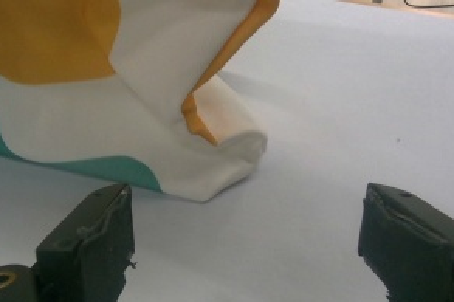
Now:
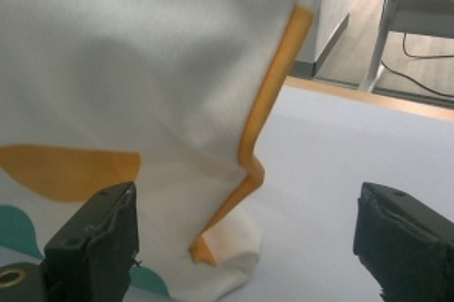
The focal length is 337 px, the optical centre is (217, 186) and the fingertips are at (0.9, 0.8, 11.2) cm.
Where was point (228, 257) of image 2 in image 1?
[230, 136]
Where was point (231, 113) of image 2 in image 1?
out of view
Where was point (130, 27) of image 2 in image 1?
out of view
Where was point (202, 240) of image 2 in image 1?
[195, 103]
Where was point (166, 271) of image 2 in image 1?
[155, 161]
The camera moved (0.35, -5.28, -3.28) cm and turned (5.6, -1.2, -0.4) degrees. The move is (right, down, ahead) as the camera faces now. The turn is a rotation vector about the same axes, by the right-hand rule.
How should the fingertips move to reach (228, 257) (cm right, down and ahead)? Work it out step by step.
Match in image 1: (230, 136)
Lens distortion: small
With the camera's turn undone = (230, 136) rotated by (-5.6, 1.2, 0.4) degrees = (237, 169)
Parallax in y = 169 - 257 = -88 px
Pixels from centre = 169 - 186 = -17 px
Depth = (focal length * move down - pixels from centre * move ahead) / parallax = (337 * (-5.28) - (-17) * (-3.28)) / (-88) = (-1779.36 - 55.76) / (-88) = -1835.12 / (-88) = 20.9 cm
Right of the camera = (x - centre x) * depth / focal length = (228 - 217) * 20.9 / 337 = 0.7 cm
Down from the camera = (y - centre y) * depth / focal length = (257 - 186) * 20.9 / 337 = 4.4 cm
From the fingertips = (right, down, depth) - fingertips = (0.7, 4.4, 20.9) - (0.9, 0.8, 11.2) = (-0.2, 3.6, 9.7) cm
Would closing now pinch that exact spot? no
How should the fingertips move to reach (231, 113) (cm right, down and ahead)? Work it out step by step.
Match in image 1: out of view, so can't triangulate
Depth by eye ≈ 12.8 cm
Right of the camera = (x - centre x) * depth / focal length = (231 - 217) * 12.8 / 337 = 0.5 cm
Down from the camera = (y - centre y) * depth / focal length = (113 - 186) * 12.8 / 337 = -2.8 cm
From the fingertips = (right, down, depth) - fingertips = (0.5, -2.8, 12.8) - (0.9, 0.8, 11.2) = (-0.4, -3.6, 1.6) cm
Would closing now pinch that exact spot? no
